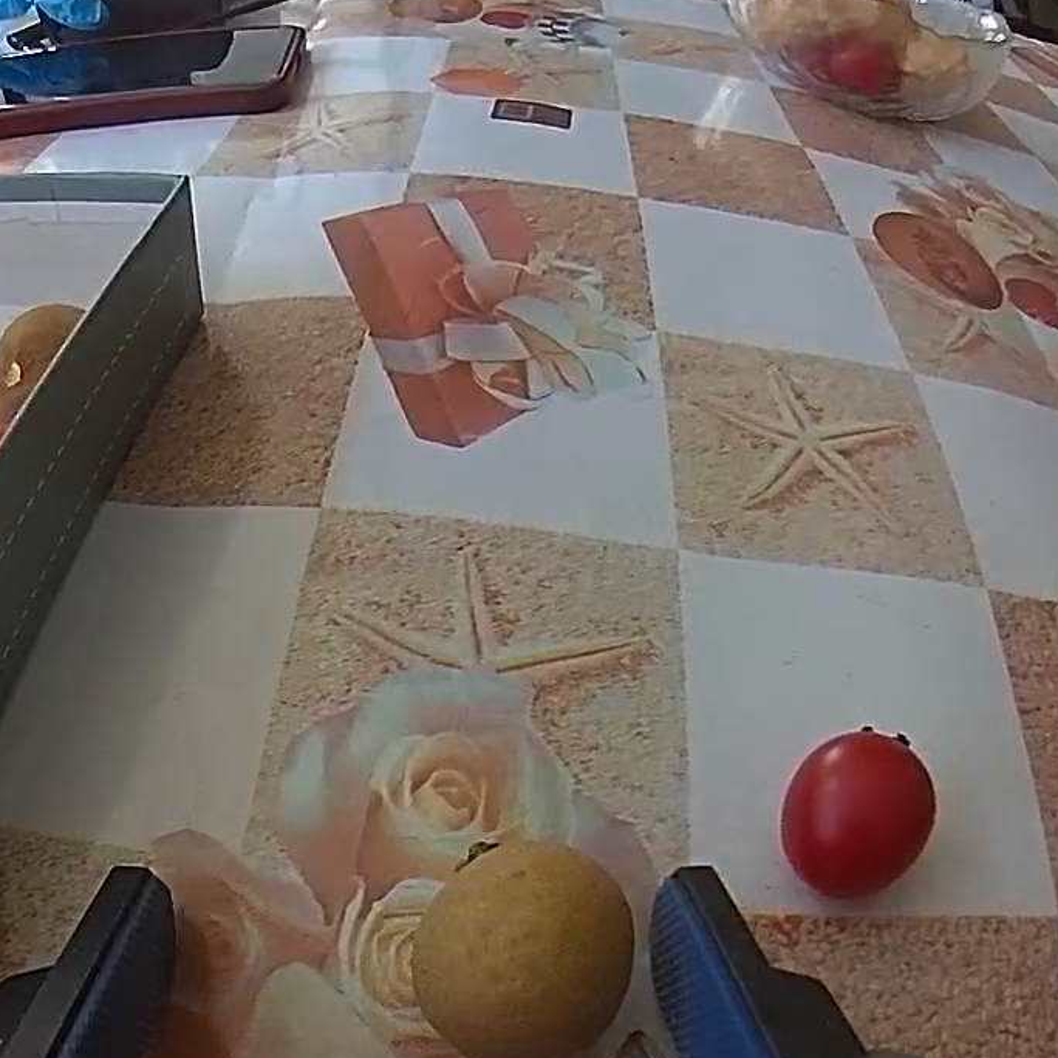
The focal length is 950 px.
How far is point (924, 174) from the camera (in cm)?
27.1
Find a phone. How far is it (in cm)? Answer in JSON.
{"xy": [76, 85], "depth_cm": 28.0}
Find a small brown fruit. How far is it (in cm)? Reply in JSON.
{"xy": [523, 950], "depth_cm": 10.2}
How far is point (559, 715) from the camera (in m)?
0.14
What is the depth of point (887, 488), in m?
0.17
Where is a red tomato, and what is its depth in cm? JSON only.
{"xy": [859, 805], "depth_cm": 11.4}
